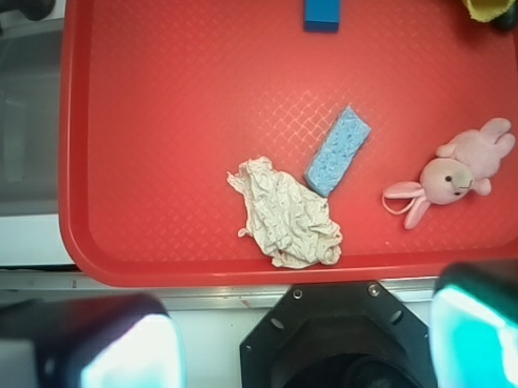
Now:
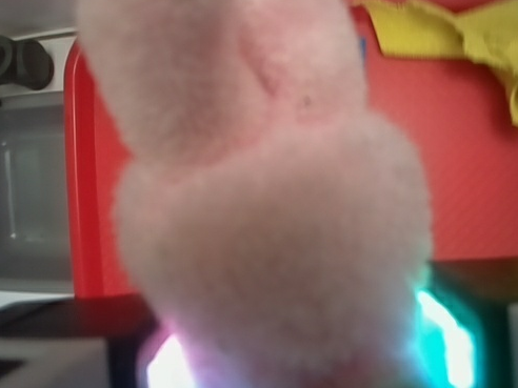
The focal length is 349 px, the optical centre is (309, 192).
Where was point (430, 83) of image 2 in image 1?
[398, 0]
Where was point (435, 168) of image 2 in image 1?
[408, 72]
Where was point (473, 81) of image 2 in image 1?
out of view
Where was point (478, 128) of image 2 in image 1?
[443, 38]
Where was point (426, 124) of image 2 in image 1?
[398, 34]
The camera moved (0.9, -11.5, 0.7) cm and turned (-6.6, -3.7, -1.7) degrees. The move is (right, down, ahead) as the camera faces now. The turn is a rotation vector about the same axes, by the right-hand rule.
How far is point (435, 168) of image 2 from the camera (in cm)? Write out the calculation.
Same point in image 1: (408, 72)
Lens distortion: small
Corrected for the turn = (408, 72) rotated by (6.6, 3.7, 1.7) degrees = (443, 25)
Parallax in y = 25 - 168 = -143 px
Pixels from centre = 25 - 192 = -167 px
Depth = (focal length × move down - pixels from centre × move ahead) / parallax = (349 × (-11.5) - (-167) × 0.7) / (-143) = (-4013.5 - (-116.9)) / (-143) = -3896.6 / (-143) = 27.2 cm
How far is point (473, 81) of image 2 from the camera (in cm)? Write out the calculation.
Same point in image 1: out of view, so can't triangulate
Estimated depth ≈ 26.2 cm
